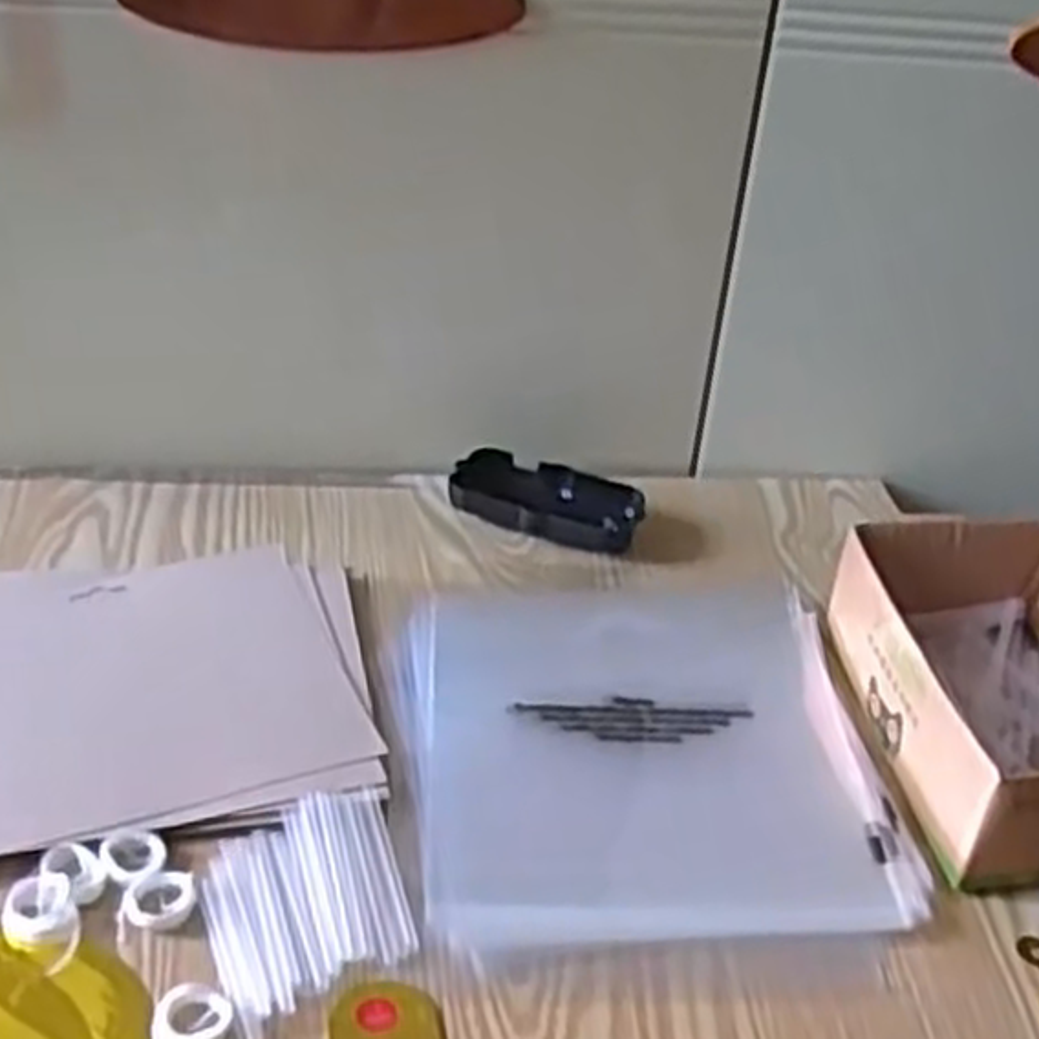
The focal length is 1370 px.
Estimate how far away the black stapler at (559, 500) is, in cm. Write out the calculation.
Edges: (451, 472), (637, 526)
Real size ~ 11.1 cm
Apparent size = sqrt((637 - 451)**2 + (526 - 472)**2) = 194 px
Depth = focal length * real size / apparent size = 1370 * 11.1 / 194 = 78.4 cm
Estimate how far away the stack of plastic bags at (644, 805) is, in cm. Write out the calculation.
Edges: (422, 874), (932, 877)
Real size ~ 23.7 cm
Apparent size = sqrt((932 - 422)**2 + (877 - 874)**2) = 510 px
Depth = focal length * real size / apparent size = 1370 * 23.7 / 510 = 63.7 cm
